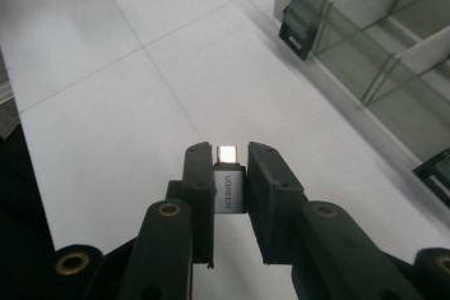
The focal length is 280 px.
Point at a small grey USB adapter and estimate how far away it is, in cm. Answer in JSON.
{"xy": [228, 172], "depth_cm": 9.6}
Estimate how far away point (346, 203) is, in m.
0.149
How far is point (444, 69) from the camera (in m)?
0.169
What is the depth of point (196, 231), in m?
0.078
